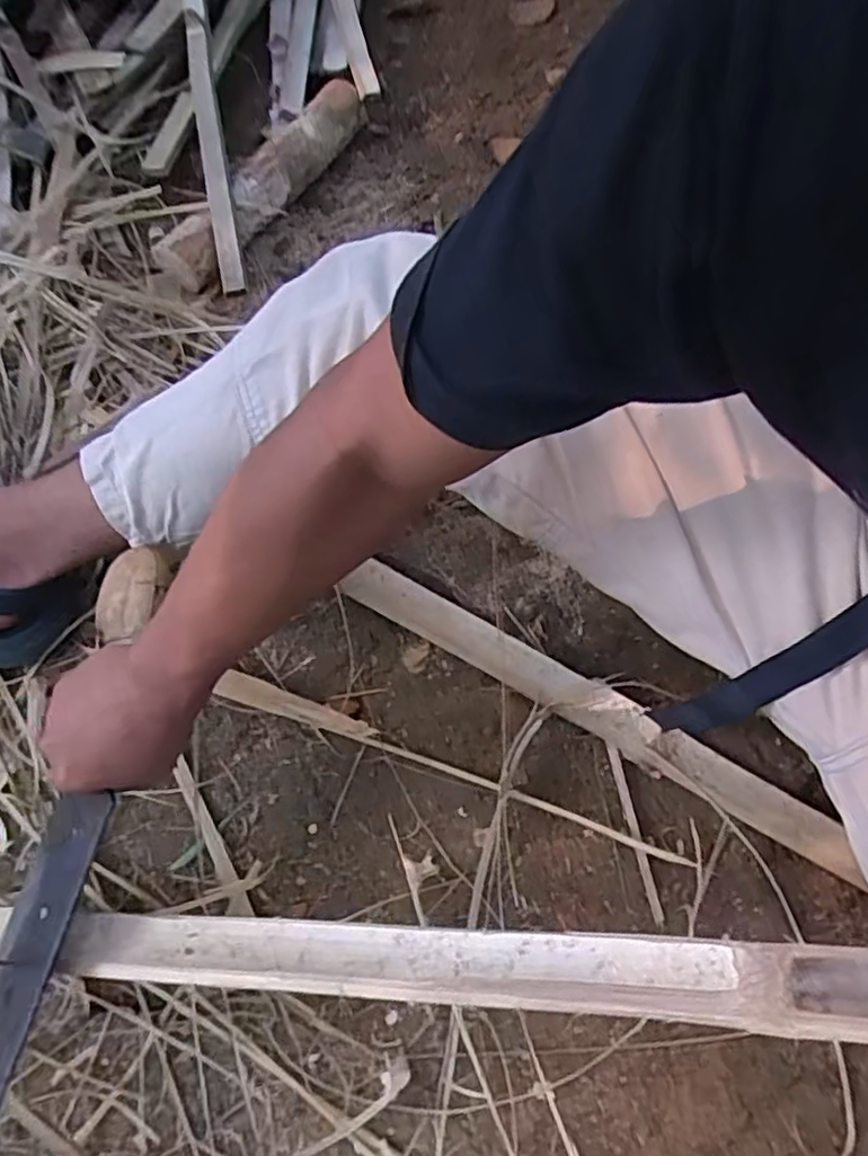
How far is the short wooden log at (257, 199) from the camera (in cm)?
84.2
